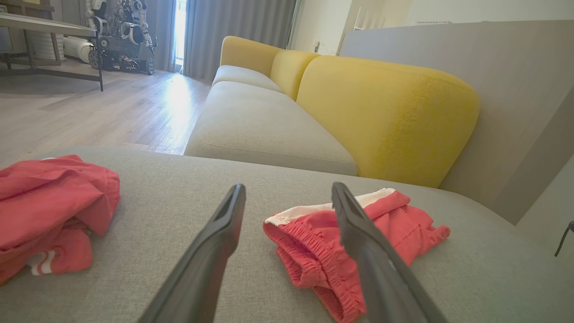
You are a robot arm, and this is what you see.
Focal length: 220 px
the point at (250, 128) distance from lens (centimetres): 70
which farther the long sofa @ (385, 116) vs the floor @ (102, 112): floor
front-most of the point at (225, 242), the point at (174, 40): point at (225, 242)
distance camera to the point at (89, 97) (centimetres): 157
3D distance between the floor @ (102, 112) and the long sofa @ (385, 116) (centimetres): 170
